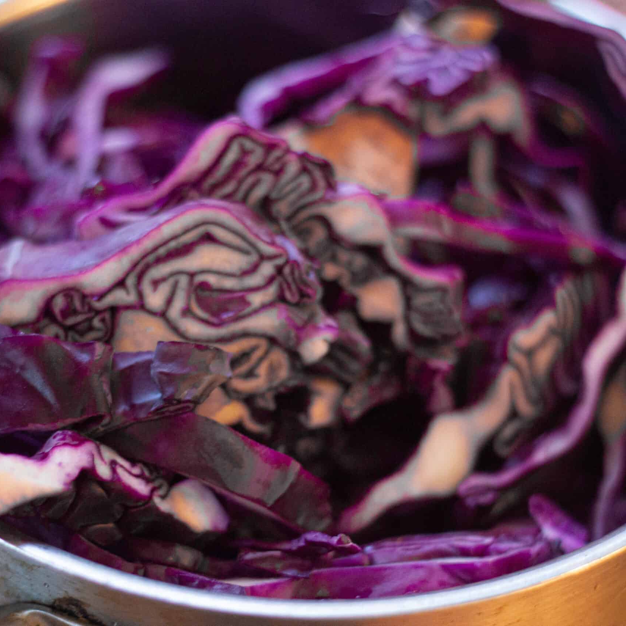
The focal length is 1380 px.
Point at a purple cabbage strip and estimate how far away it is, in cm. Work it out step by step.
Position in the image: (401, 576)
Edges: (249, 593), (553, 554)
Size in pixels = sqrt((553 - 249)^2 + (593 - 554)^2) = 306 px
Real size ≈ 6.3 cm
Depth = focal length * real size / size in pixels = 1380 * 6.3 / 306 = 28.4 cm
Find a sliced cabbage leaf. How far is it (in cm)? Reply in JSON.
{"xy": [171, 294], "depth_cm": 30.1}
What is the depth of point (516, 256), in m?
0.349
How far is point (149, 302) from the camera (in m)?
0.300
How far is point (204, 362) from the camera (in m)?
0.281
